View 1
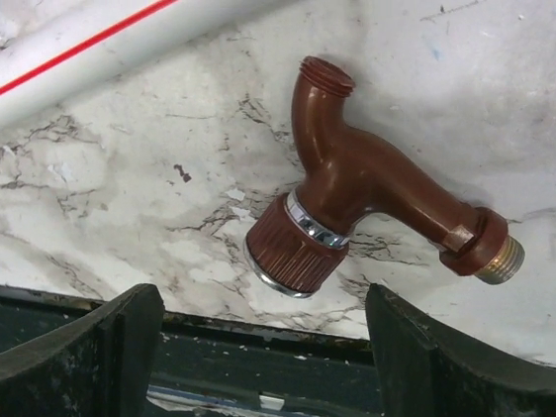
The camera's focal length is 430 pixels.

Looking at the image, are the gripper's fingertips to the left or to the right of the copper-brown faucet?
left
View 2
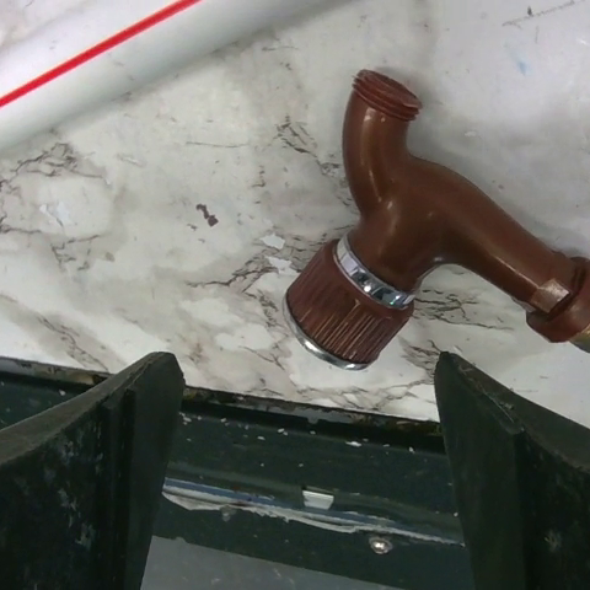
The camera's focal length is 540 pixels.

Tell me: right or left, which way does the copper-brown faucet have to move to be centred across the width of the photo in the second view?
left
